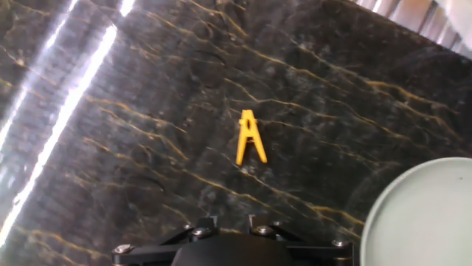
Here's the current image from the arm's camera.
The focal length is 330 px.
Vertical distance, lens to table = 351 mm
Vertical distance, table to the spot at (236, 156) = 0 mm
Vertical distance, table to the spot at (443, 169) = 18 mm
